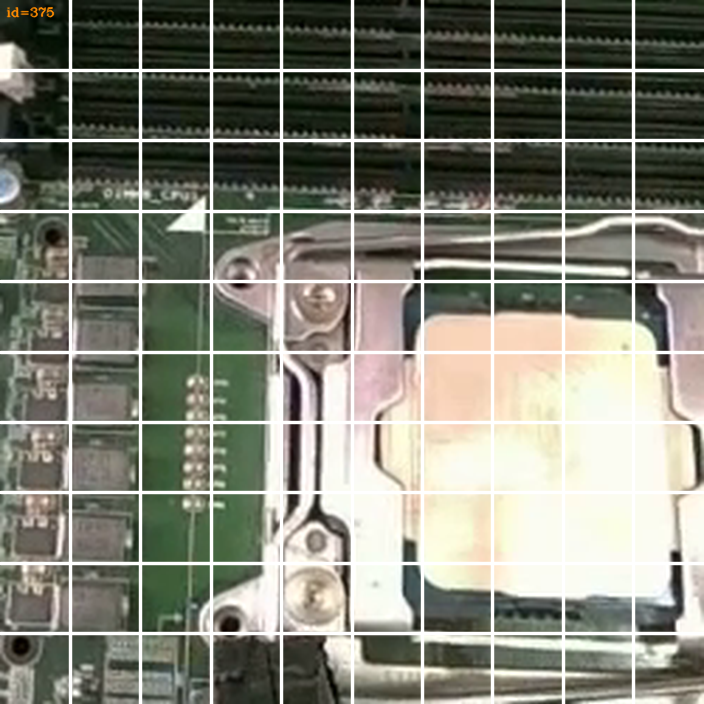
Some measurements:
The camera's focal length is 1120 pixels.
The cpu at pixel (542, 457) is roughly 44 mm across.
